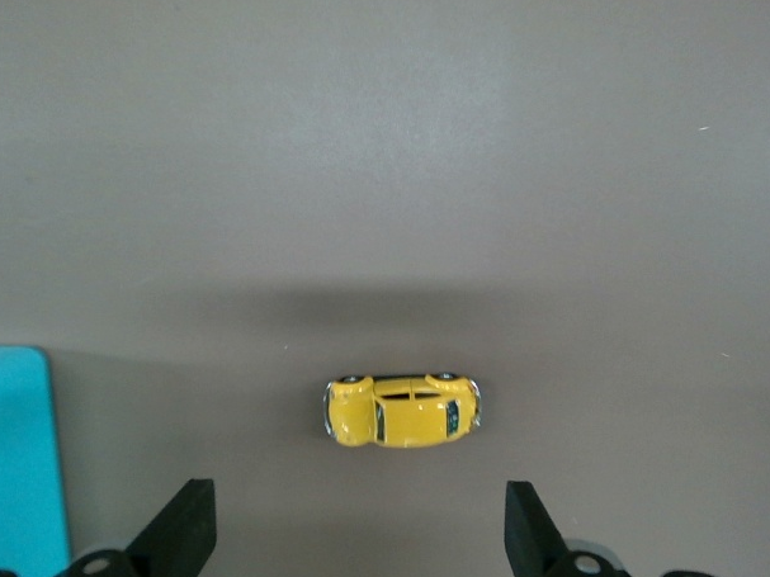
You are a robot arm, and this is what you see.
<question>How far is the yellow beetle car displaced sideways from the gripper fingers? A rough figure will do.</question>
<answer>Right: 2 centimetres.</answer>
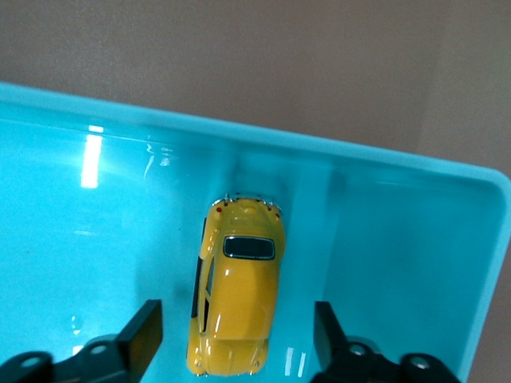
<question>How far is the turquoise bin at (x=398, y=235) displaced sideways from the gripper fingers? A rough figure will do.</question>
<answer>Right: 8 centimetres.</answer>
